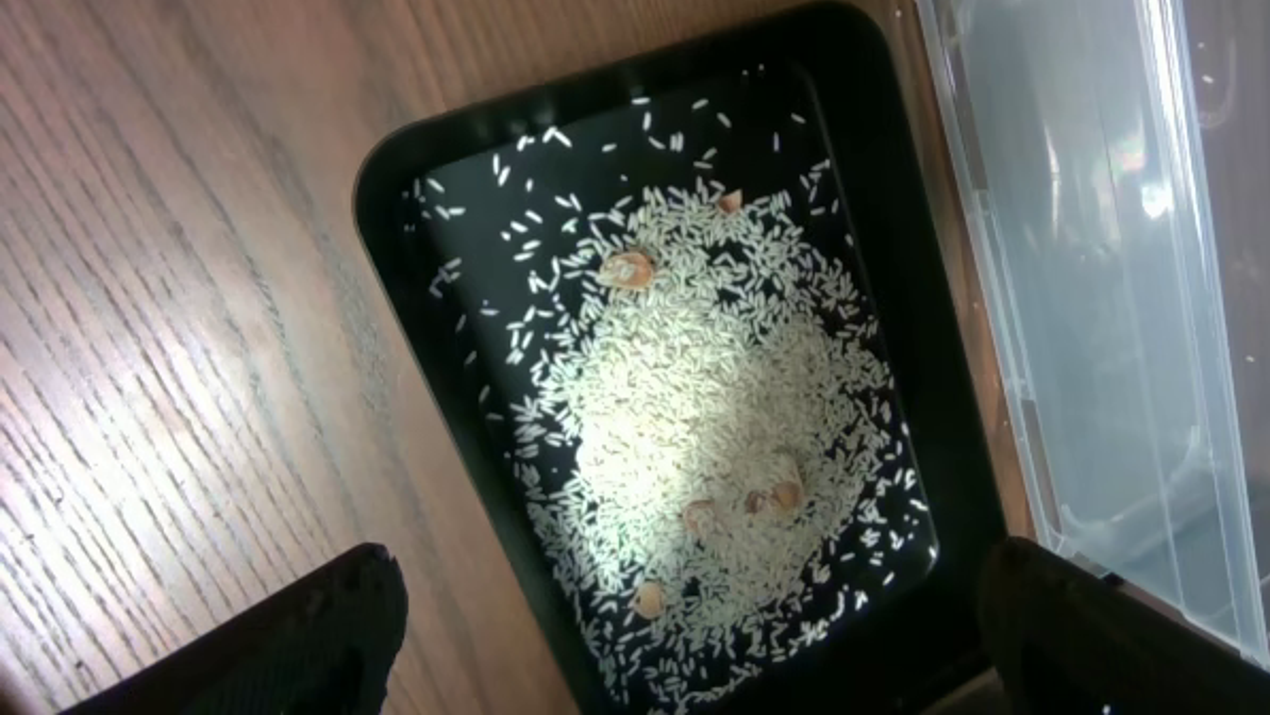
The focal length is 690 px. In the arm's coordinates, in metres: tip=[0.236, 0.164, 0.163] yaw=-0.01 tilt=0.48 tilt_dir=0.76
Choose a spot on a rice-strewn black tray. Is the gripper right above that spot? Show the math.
Rice-strewn black tray: at (792, 75)
Going straight down, the gripper lands at: (520, 363)
Offset right in the image ≈ 0.109 m
Offset up in the image ≈ 0.112 m
Image right, in the arm's axes = (cos(yaw), sin(yaw)) = (cos(-0.01), sin(-0.01)) = (1.000, -0.010)
Image up, in the arm's axes = (-sin(yaw), cos(yaw)) = (0.010, 1.000)
Move = offset right × image right + offset up × image up = 0.109 × (1.000, -0.010) + 0.112 × (0.010, 1.000) = (0.110, 0.111) m
New position = tip + move = (0.236, 0.164) + (0.110, 0.111) = (0.346, 0.275) m
Length of the move = √(0.110² + 0.111²) = 0.156 m
Lined up (within 0.02 m)? 0.156 ≥ 0.02, so no
